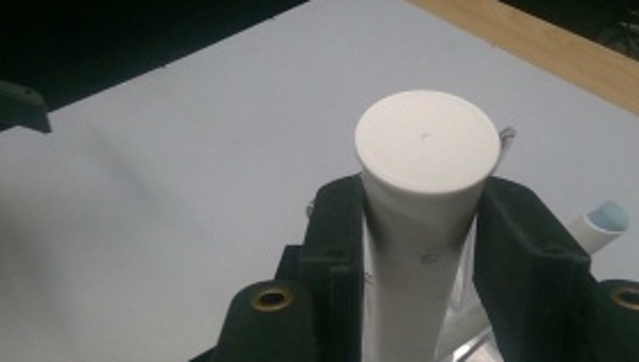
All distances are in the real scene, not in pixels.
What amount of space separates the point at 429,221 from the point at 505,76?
0.38 meters

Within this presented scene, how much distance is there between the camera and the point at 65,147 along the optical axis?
1.390 ft

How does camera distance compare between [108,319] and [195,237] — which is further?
[195,237]

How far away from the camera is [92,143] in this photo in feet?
1.39

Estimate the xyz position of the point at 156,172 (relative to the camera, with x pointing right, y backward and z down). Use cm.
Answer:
(-12.2, -39.0, -0.6)

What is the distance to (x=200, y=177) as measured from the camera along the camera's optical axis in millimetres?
382

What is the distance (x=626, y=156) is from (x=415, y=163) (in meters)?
0.33

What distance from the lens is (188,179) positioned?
1.248ft

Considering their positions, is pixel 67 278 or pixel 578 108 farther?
pixel 578 108

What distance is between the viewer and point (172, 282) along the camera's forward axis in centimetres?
31.8

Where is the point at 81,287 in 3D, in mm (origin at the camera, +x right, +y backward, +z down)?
(-148, -325, 67)

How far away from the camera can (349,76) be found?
1.475ft

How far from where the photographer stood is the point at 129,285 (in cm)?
32.2

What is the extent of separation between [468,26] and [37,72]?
48.1cm

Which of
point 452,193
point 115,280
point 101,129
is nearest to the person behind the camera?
point 452,193

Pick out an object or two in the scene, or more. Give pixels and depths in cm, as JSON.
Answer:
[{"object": "tube", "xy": [420, 186], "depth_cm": 8.0}]

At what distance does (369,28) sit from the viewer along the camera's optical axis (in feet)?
1.64
